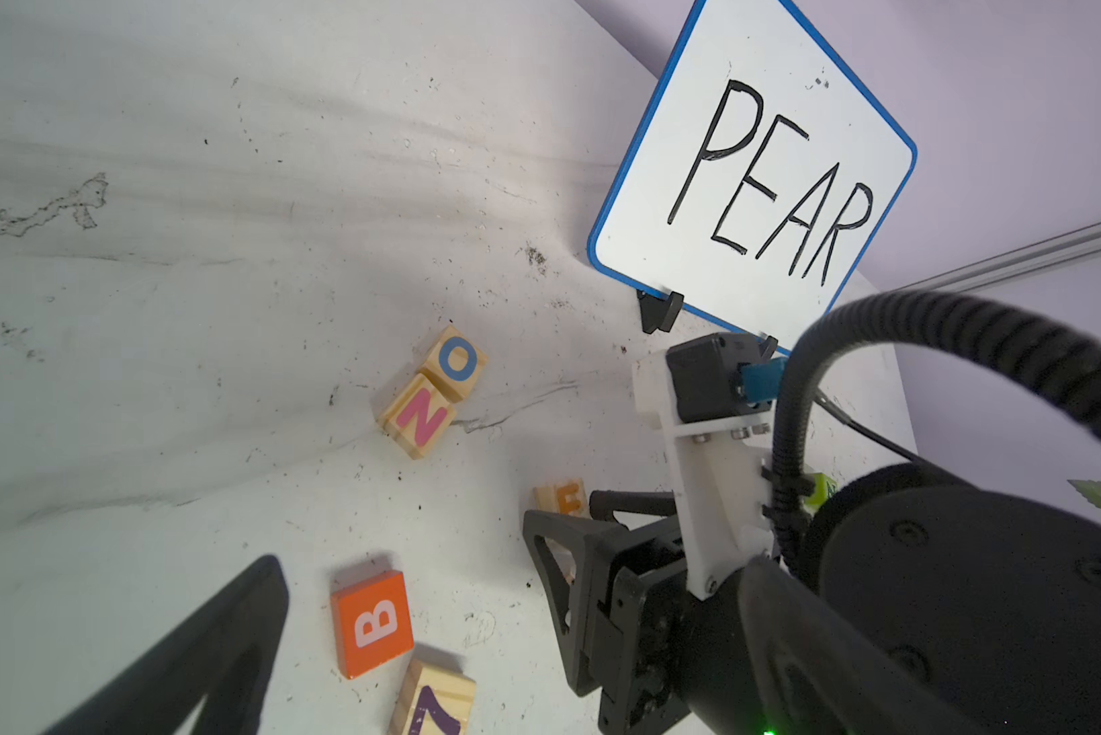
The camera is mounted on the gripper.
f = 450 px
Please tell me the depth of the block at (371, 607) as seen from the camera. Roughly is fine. About 20 centimetres from the camera.
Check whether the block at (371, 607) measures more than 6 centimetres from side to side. No
